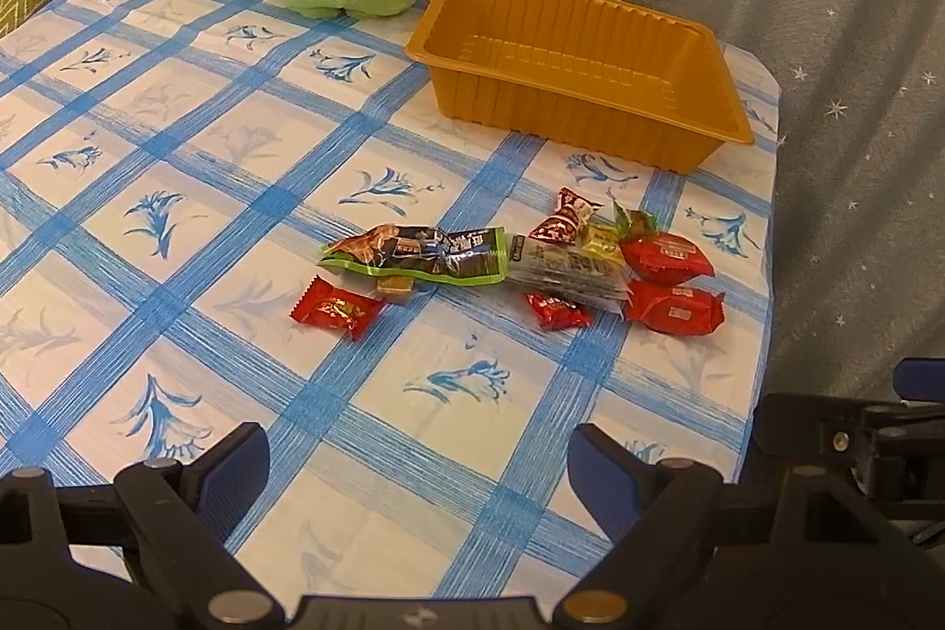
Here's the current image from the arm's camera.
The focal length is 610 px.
### If the red foil candy located at (x=328, y=308) should be pushed toward the green-edged dark packet located at (x=473, y=257), do the fingers go on its right or left side in the camera image?
left

### Which side of the frame, right or left, would you cut away to lose the red foil candy located at (x=328, y=308) while keeping the green-edged dark packet located at (x=473, y=257)?
left

